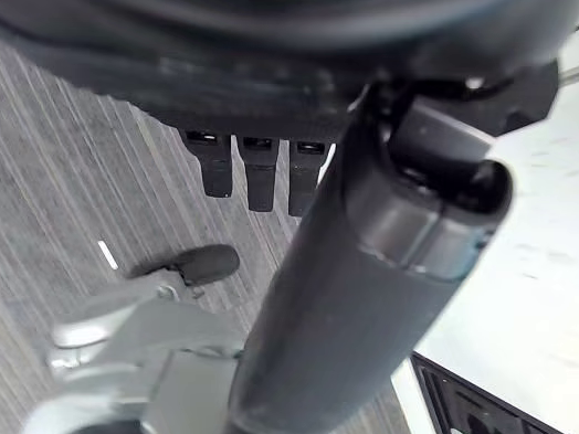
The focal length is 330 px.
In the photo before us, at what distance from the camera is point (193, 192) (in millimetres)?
642

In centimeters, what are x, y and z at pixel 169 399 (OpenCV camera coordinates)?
(-4.5, 7.0, 13.2)

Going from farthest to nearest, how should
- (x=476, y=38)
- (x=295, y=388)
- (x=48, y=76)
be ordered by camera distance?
(x=48, y=76)
(x=295, y=388)
(x=476, y=38)

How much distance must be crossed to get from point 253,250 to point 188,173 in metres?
0.19

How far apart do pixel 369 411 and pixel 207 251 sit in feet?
1.79

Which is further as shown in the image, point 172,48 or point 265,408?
point 265,408

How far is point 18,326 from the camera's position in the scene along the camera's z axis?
58.9 centimetres

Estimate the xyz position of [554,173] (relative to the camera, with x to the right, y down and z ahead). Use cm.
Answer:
(25.6, -4.2, 30.5)

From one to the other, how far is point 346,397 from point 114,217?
2.053 feet

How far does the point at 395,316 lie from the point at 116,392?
130 millimetres

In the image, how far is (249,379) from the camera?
0.272ft

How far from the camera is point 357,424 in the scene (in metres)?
0.78

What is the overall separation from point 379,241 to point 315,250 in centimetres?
1.4

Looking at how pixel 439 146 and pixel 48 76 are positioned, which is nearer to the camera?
pixel 439 146

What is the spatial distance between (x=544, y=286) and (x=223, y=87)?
0.45m

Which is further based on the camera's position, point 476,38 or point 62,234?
point 62,234

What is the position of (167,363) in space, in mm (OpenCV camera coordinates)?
(-53, 64, 152)

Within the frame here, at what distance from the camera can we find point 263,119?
0.264 feet

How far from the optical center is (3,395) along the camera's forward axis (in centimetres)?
59.0

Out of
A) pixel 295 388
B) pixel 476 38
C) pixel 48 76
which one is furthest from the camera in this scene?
pixel 48 76

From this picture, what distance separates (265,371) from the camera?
7.8 centimetres

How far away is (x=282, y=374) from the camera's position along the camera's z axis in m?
0.07

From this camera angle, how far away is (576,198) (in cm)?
29.5
